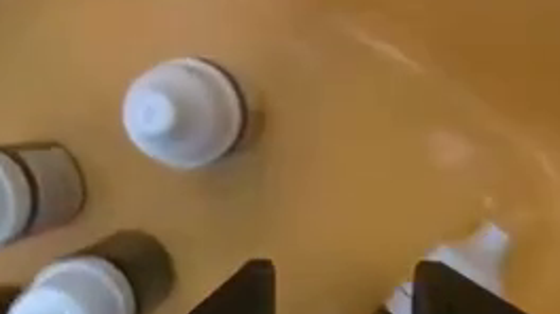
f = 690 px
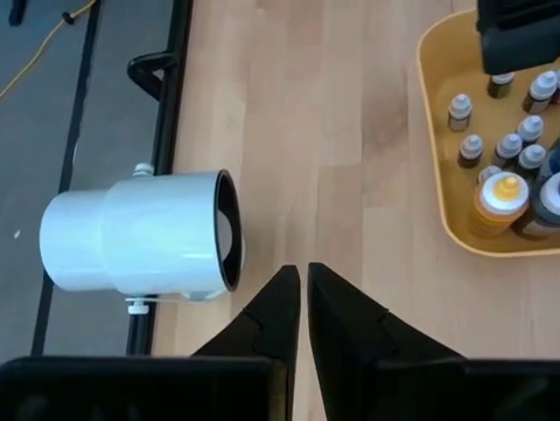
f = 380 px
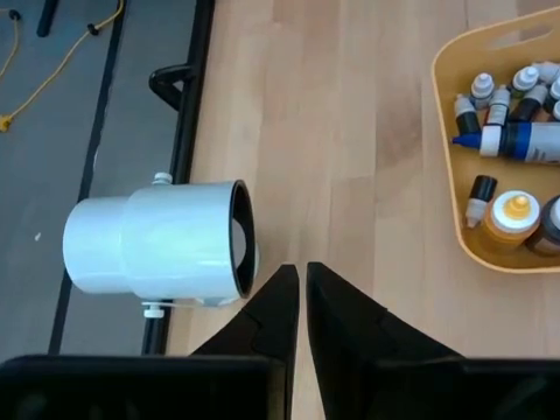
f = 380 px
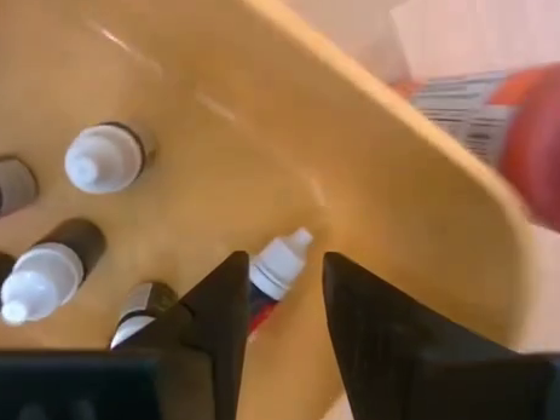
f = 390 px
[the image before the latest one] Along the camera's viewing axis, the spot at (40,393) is 0.03 m out.
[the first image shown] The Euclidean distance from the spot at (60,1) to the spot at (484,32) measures 0.09 m.
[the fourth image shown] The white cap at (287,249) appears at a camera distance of 0.14 m.
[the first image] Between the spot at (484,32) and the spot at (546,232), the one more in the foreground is the spot at (484,32).
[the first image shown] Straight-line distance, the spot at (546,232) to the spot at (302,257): 0.05 m.
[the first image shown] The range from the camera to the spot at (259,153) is 0.15 m.
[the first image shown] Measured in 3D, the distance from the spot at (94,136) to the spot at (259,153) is 0.04 m.
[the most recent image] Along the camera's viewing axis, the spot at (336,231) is 0.15 m out.
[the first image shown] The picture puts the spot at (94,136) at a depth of 0.15 m.
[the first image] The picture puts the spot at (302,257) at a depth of 0.15 m.
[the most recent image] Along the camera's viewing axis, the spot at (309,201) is 0.15 m out.
